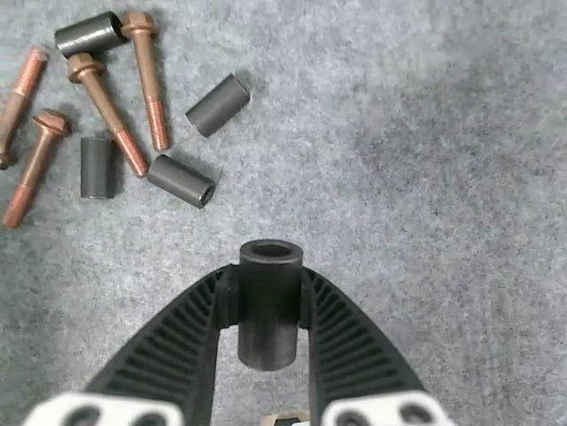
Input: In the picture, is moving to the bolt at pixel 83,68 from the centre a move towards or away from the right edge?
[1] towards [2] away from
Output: 2
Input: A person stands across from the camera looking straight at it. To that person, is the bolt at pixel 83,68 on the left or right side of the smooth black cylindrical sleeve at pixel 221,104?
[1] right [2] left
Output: 1
